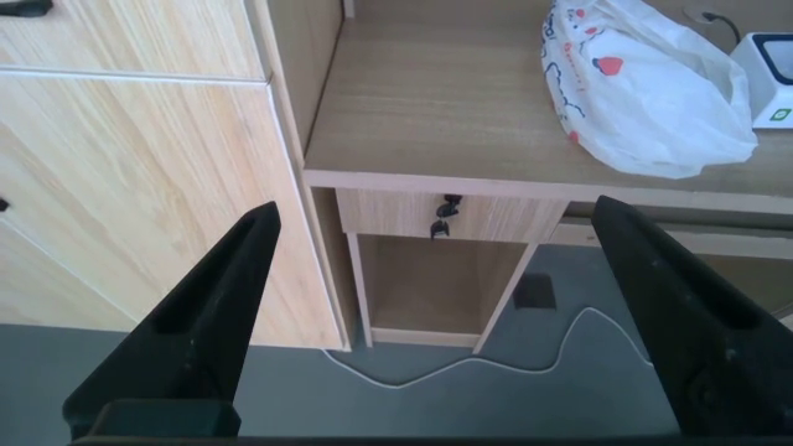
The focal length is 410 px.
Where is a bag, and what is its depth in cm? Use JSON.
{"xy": [644, 81], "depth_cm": 40.8}
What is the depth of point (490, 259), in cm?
89.5
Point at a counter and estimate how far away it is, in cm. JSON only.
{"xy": [434, 124], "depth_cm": 50.7}
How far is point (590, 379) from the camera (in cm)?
103.4
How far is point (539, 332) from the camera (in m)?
1.10
